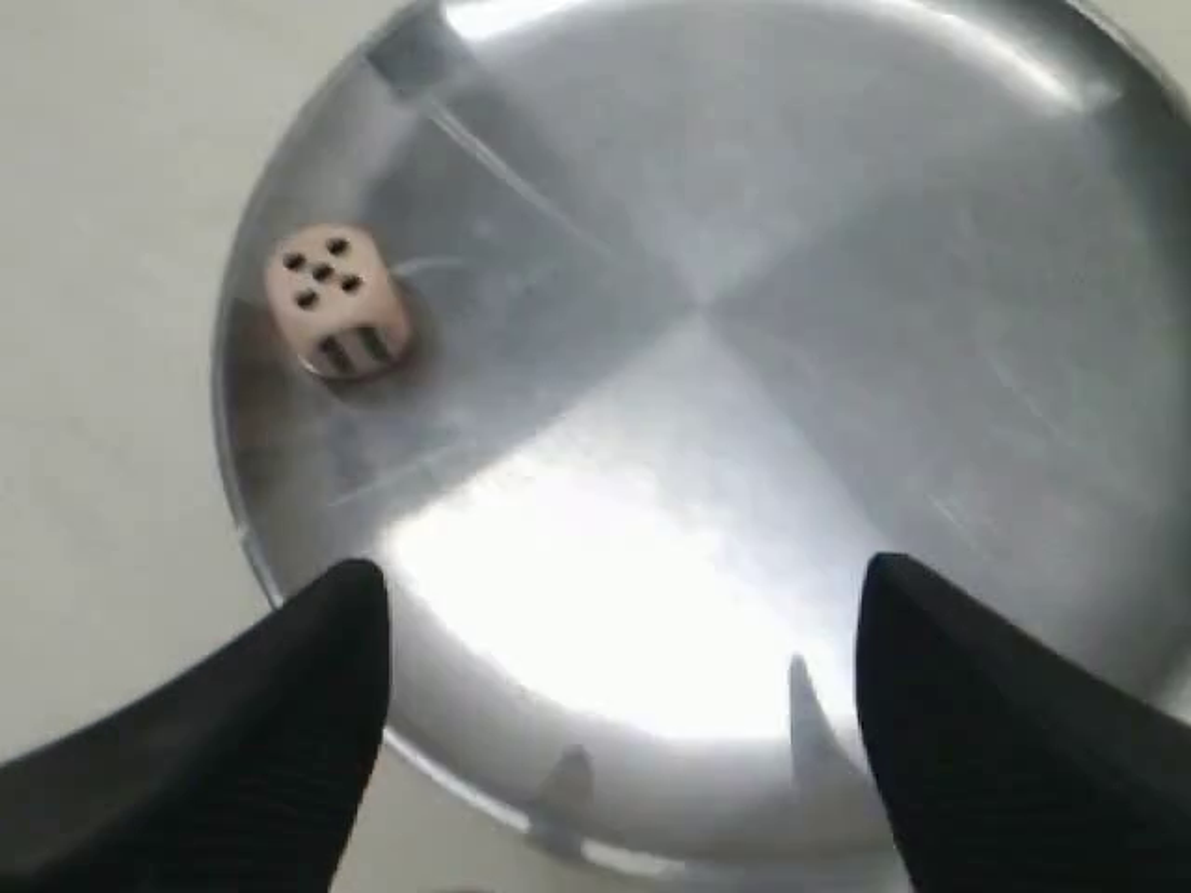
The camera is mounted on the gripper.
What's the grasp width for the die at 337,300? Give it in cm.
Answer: 3.2 centimetres
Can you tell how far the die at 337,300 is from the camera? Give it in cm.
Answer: 23.2 centimetres
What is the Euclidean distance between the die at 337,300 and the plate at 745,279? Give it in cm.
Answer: 10.7 centimetres
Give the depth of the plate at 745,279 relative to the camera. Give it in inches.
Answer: 9.7 inches
